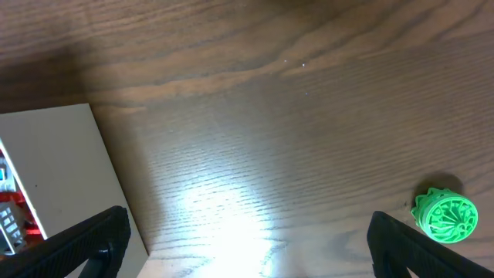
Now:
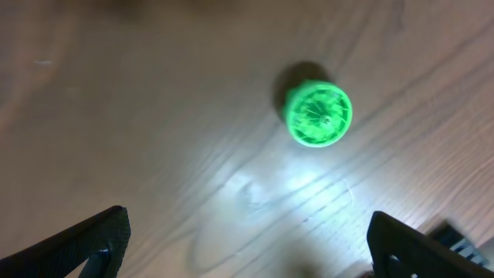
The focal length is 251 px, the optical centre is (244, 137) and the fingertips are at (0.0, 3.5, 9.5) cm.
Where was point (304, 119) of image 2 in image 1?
[439, 221]
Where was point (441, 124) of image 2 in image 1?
out of view
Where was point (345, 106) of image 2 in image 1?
[470, 222]
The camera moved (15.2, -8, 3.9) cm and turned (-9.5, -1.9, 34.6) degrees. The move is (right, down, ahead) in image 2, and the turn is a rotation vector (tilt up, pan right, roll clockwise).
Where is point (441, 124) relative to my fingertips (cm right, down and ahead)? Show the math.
Match in image 1: out of view, so can't triangulate
Depth by eye: about 22.8 cm
Right of the camera: about 18.1 cm
Down from the camera: about -1.2 cm
From the fingertips = (right, down, depth) - fingertips = (18.1, -1.2, 22.8) - (0.0, 3.5, 9.5) = (18.1, -4.7, 13.3) cm
Between the fingers? no
